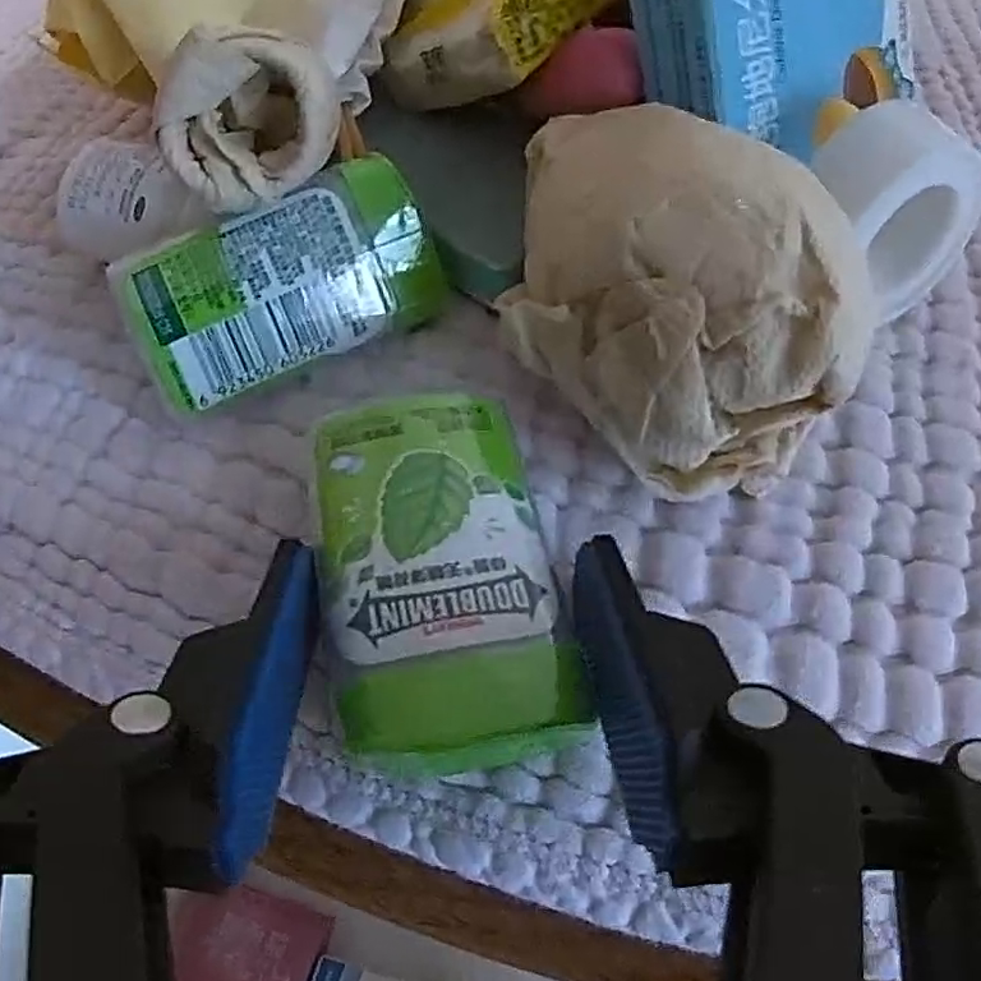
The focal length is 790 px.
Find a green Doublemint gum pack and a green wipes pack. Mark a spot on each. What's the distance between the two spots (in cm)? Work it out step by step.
Green Doublemint gum pack: pixel (436, 540), depth ≈ 10.9 cm
Green wipes pack: pixel (282, 285), depth ≈ 15.2 cm
Difference in the image plane ≈ 5.1 cm
Depth difference = 15.2 - 10.9 = 4.3 cm
Total distance = sqrt(difference in the image plane^2 + depth difference^2) = sqrt(5.1^2 + 4.3^2) = 6.7 cm
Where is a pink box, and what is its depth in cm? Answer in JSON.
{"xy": [244, 949], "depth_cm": 33.5}
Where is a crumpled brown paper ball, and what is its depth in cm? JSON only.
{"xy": [681, 298], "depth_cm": 11.8}
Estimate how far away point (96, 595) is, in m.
0.137
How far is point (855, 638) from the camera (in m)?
0.121
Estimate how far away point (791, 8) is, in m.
0.137
